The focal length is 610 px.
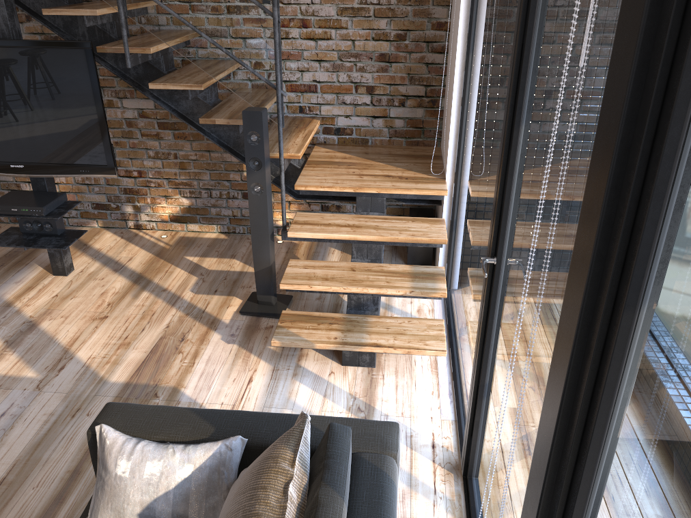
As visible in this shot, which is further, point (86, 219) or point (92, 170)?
point (86, 219)

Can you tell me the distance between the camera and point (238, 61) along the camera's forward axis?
315 cm

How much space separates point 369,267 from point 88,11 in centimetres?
202

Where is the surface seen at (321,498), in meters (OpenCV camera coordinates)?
(-0.06, 0.61, 1.53)

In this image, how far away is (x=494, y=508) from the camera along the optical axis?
6.29 ft

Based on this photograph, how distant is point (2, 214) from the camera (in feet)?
11.8

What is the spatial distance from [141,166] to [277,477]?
11.4 feet

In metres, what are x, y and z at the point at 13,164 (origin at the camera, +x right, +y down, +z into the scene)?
(-1.96, -0.56, 3.58)

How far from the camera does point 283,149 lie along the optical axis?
3.32 metres

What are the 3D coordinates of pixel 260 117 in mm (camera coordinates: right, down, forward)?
(-442, -737, 3156)

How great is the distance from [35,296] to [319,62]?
7.79 feet

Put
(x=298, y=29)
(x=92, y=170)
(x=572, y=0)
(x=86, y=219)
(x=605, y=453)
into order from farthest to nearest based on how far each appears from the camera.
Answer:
(x=86, y=219) → (x=298, y=29) → (x=92, y=170) → (x=572, y=0) → (x=605, y=453)

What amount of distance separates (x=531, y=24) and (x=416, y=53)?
2399 mm

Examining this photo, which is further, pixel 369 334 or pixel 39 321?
pixel 39 321

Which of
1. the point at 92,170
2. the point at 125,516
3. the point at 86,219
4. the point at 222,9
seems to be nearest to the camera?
the point at 125,516

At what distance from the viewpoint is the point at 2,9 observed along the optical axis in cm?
333

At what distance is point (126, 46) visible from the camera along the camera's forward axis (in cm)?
315

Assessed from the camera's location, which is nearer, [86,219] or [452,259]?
[452,259]

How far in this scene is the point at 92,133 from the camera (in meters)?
3.45

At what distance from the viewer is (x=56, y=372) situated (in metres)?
3.12

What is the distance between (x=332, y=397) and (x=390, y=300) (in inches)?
39.6

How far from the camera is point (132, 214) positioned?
471 cm

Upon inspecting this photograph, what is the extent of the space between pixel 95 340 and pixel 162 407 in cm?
158
